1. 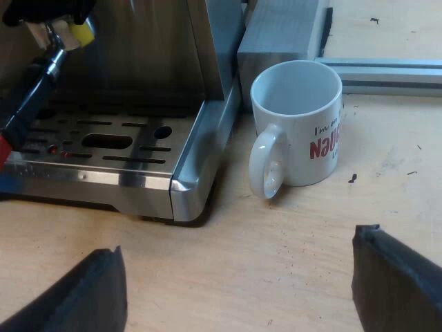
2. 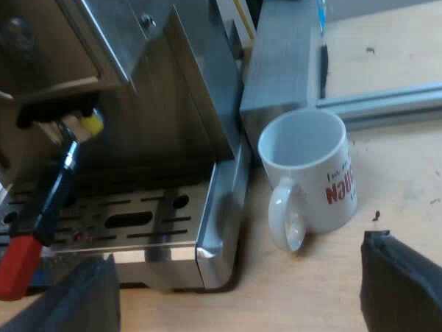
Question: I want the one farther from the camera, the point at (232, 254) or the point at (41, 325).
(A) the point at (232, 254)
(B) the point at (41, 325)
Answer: (A) the point at (232, 254)

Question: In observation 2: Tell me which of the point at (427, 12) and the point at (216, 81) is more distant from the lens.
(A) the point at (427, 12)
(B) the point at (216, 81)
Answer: (A) the point at (427, 12)

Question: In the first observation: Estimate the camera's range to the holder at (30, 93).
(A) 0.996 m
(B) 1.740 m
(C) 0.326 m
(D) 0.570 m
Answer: (C) 0.326 m

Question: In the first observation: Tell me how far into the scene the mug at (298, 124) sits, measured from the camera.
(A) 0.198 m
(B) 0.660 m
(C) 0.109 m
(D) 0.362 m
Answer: (D) 0.362 m

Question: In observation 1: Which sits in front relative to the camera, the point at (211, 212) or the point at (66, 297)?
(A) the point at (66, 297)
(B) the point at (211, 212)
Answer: (A) the point at (66, 297)

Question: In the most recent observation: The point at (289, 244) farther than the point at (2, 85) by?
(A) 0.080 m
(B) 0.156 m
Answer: (A) 0.080 m

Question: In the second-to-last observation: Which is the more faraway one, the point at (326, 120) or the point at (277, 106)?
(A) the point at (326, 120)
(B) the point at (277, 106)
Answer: (B) the point at (277, 106)

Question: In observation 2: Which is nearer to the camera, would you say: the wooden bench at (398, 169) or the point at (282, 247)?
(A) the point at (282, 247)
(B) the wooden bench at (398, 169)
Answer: (A) the point at (282, 247)

